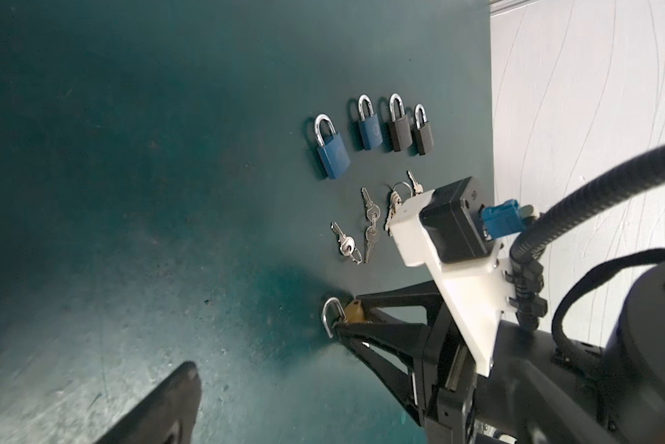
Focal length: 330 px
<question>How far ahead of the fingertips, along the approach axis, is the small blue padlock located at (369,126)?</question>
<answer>212 mm ahead.</answer>
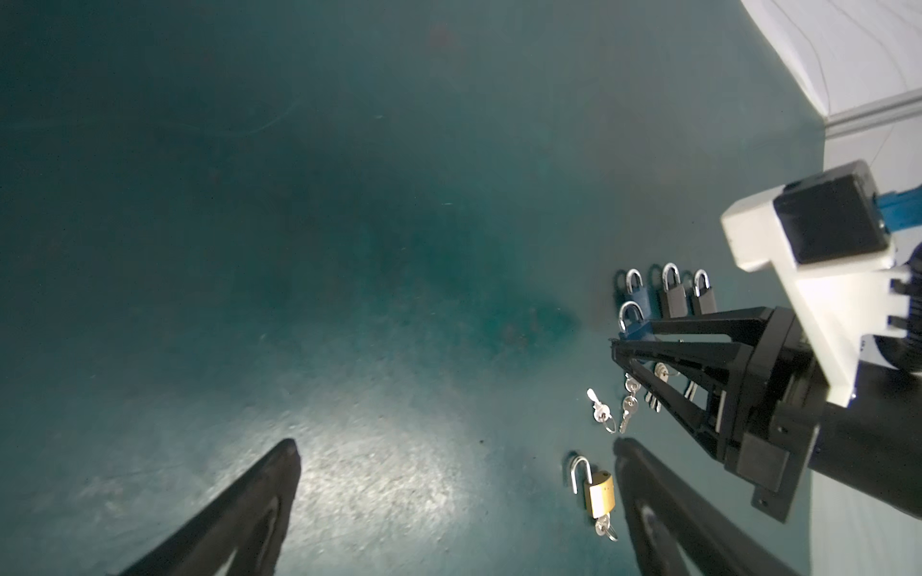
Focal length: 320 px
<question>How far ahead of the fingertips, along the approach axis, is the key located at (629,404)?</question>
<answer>145 mm ahead.</answer>
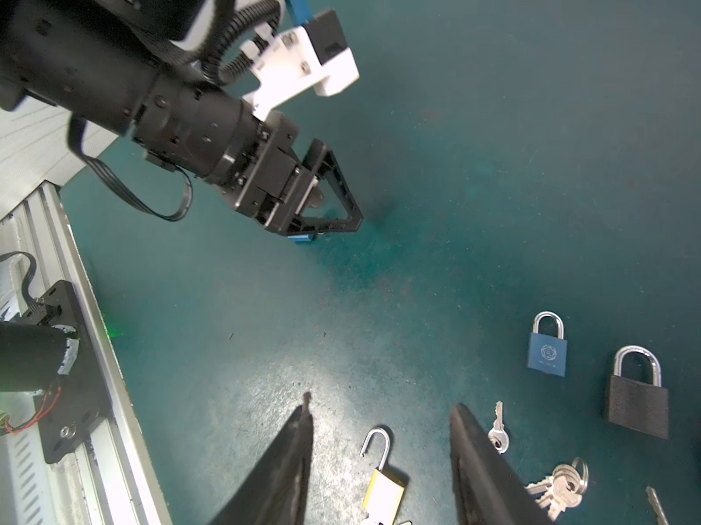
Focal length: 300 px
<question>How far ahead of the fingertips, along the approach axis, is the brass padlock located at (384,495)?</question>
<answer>53 mm ahead.</answer>
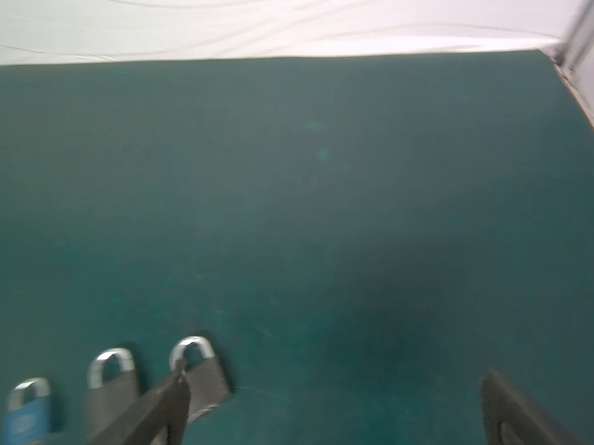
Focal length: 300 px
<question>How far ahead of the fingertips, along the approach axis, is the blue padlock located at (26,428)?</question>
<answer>58 mm ahead.</answer>
